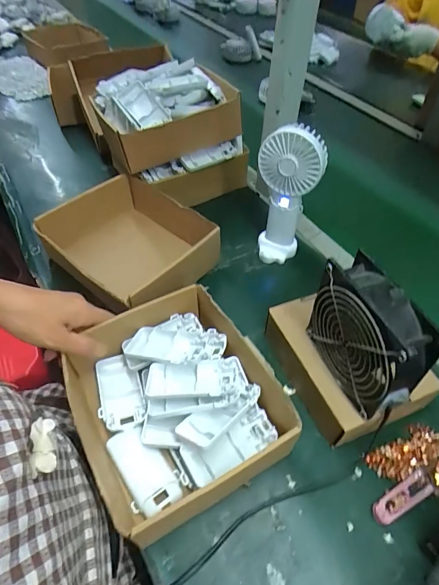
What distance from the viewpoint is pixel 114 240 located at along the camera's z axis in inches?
26.86

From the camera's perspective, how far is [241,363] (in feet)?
1.424

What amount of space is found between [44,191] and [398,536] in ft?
2.484

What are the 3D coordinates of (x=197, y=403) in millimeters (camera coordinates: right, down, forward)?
(-23, 114, 382)

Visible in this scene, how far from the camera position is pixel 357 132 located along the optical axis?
2.918 feet

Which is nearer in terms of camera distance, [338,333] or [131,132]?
[338,333]

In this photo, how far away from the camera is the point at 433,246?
0.649 m

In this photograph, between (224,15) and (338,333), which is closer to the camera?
(338,333)

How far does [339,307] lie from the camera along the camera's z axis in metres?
0.356

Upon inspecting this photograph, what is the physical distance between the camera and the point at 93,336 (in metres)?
0.419

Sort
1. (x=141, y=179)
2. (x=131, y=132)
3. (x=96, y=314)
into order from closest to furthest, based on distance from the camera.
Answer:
1. (x=96, y=314)
2. (x=131, y=132)
3. (x=141, y=179)

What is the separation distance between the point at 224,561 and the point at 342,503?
4.98 inches

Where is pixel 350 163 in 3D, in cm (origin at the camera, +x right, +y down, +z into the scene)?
(26.1, -25.6, 74.1)

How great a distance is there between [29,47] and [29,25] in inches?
14.83

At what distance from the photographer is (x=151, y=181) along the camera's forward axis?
24.81 inches

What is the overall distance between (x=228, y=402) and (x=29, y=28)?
1.569 m

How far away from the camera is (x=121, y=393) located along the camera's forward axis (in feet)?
1.397

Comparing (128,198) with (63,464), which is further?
(128,198)

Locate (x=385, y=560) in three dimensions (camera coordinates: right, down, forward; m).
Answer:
(0.150, 0.244, 0.339)

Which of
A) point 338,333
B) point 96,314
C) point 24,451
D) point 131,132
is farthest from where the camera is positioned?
point 131,132

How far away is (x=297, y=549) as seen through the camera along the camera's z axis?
34.6cm

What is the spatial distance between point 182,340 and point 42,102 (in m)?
0.868

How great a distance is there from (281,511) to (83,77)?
3.016 ft
